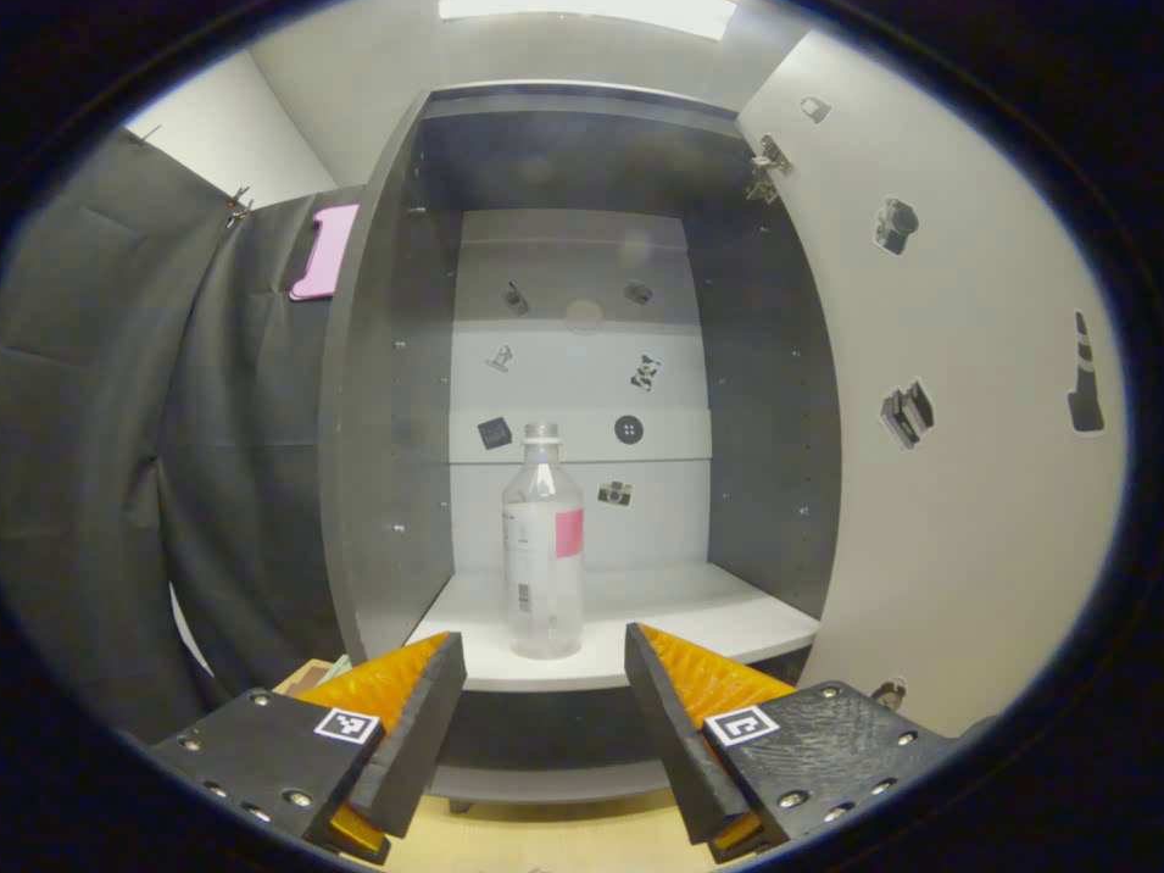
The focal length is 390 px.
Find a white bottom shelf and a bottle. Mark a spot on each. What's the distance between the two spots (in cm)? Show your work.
White bottom shelf: pixel (717, 611), depth ≈ 33.5 cm
Bottle: pixel (542, 545), depth ≈ 27.6 cm
Offset across the image ≈ 21.1 cm
Depth offset = 33.5 - 27.6 = 5.9 cm
Total distance = √(offset across the image² + depth offset²) = √(21.1² + 5.9²) = 21.9 cm
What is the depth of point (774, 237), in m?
0.31
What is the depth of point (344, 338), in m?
0.22
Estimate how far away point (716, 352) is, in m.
0.51
